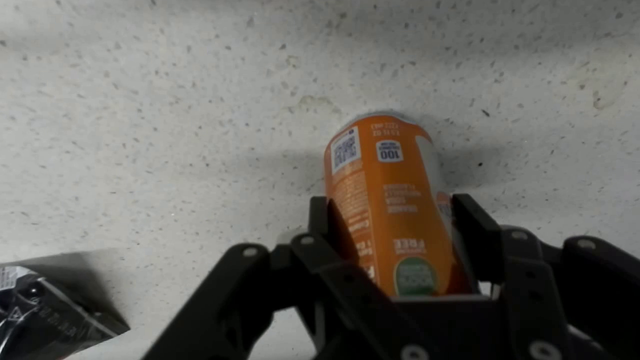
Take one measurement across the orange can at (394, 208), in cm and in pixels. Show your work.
Actual span ~ 4.7 cm
Edges: (336, 224), (448, 195)
Span in the image = sqrt((448 - 336)**2 + (224 - 195)**2) = 116 px
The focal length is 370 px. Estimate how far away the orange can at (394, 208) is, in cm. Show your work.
Distance from the camera = focal length * actual span / span in the image = 370 * 4.7 / 116 = 15.0 cm
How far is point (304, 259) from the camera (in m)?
0.113
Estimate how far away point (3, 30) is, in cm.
14.0
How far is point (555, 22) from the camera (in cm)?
14.8
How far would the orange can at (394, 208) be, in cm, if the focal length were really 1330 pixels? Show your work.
Distance from the camera = focal length * actual span / span in the image = 1330 * 4.7 / 116 = 53.9 cm
